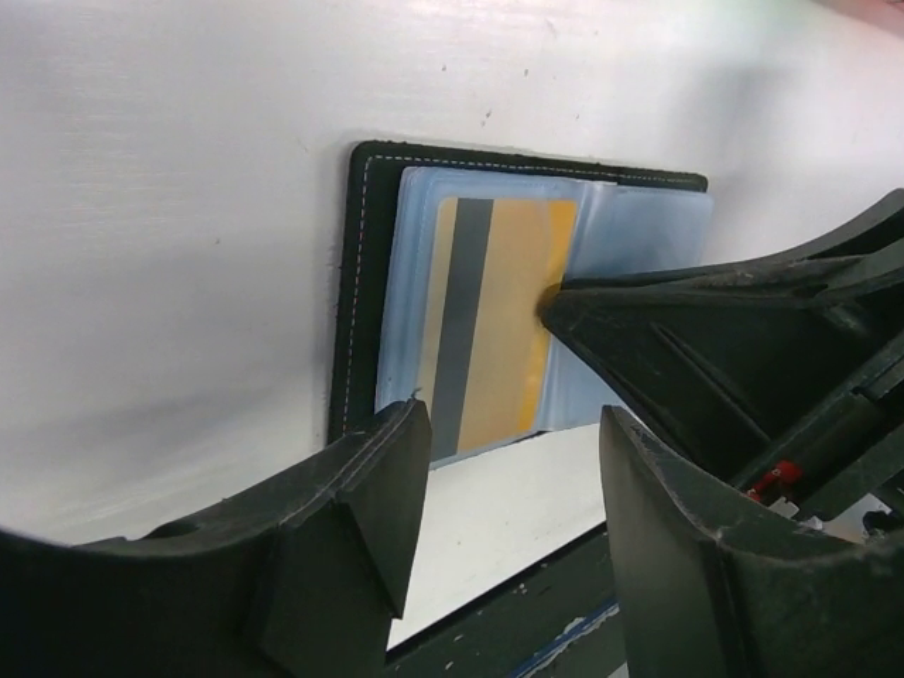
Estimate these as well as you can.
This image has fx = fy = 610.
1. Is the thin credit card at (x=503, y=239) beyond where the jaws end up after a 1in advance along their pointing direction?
Yes
